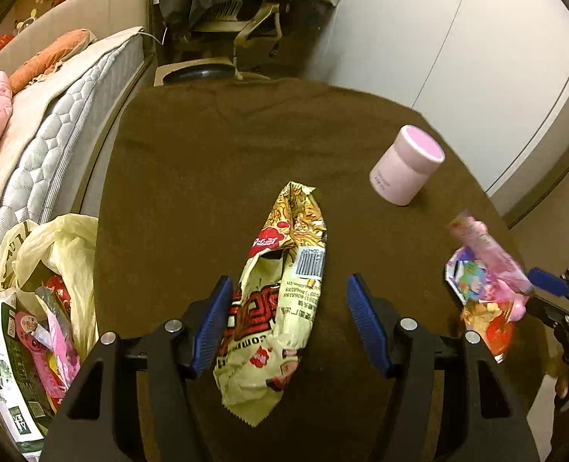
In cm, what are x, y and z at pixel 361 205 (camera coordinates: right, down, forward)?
(6.9, -2.3, 20.3)

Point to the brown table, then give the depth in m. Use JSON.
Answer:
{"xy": [215, 140], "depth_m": 0.204}

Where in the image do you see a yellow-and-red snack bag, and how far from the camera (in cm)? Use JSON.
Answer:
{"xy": [279, 307], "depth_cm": 11.7}

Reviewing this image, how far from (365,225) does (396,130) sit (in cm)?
20.4

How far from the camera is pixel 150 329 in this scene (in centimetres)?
11.5

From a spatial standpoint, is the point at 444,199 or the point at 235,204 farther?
the point at 444,199

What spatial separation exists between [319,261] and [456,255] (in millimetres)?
157

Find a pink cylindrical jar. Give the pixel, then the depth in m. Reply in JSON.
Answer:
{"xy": [405, 170], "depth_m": 0.186}

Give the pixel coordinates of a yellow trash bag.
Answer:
(43, 284)

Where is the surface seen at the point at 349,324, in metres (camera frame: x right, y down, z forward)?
(0.043, 0.064, 0.145)

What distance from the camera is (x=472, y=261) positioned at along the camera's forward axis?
178 millimetres

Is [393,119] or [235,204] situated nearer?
[235,204]

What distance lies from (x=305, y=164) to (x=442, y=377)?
9.06 inches

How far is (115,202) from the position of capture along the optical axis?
0.15m

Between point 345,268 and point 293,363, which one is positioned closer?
point 293,363

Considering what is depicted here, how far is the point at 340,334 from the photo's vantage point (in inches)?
5.51

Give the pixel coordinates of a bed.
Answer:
(43,132)

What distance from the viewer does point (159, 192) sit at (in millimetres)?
164

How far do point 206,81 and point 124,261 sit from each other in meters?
0.24

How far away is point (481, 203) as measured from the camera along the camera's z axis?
0.903ft

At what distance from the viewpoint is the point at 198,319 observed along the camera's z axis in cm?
8.1

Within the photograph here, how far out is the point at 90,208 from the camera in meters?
0.40
